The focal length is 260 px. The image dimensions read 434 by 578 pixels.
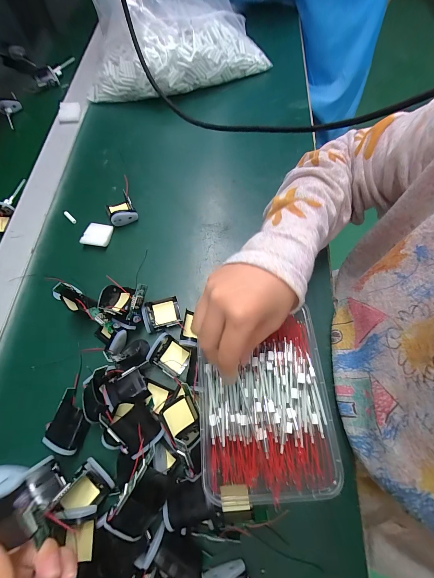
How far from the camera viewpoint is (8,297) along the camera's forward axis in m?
0.320

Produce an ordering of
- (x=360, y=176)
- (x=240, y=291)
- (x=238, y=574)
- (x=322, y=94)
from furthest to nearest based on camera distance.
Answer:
1. (x=322, y=94)
2. (x=360, y=176)
3. (x=238, y=574)
4. (x=240, y=291)

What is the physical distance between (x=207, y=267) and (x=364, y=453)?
25.4cm

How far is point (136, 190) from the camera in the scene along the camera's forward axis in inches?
15.12

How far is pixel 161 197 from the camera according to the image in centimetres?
38.4

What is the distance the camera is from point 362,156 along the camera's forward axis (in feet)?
0.857

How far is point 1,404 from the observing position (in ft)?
0.885

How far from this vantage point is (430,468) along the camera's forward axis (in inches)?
7.21

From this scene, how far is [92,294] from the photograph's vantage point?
319 mm

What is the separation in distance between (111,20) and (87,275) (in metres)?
0.436

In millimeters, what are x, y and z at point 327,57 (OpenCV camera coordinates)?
(292, -613, 677)

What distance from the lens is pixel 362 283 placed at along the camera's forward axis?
0.870ft

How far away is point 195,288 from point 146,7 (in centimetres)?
40.7

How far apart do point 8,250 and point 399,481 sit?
490 mm

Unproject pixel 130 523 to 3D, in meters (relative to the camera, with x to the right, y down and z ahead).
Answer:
(-0.073, 0.198, 0.216)

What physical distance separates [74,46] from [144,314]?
2.178 feet

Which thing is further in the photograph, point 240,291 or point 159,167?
point 159,167

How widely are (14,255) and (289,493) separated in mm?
409

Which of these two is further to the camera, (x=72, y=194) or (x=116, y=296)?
(x=72, y=194)

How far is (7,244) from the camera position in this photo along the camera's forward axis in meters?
0.349

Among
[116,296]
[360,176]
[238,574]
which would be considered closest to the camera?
[238,574]

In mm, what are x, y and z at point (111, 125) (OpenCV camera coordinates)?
(-176, -274, 428)

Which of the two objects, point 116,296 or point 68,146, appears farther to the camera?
point 68,146
